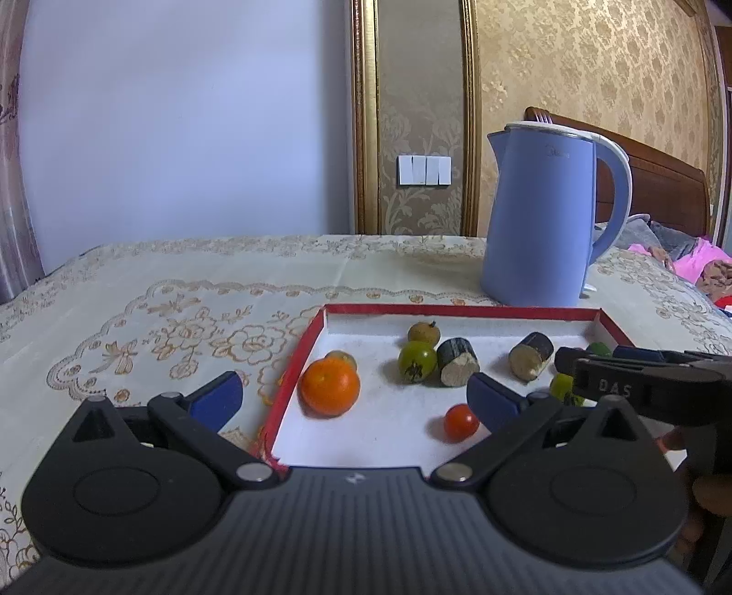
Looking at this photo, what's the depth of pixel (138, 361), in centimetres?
~30.5cm
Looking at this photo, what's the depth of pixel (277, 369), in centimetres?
~30.3cm
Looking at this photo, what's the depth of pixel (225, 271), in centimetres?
~52.0cm
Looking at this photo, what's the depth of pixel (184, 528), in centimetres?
~4.0cm
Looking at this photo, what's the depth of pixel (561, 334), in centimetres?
~32.5cm
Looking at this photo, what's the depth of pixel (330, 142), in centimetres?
~97.8cm
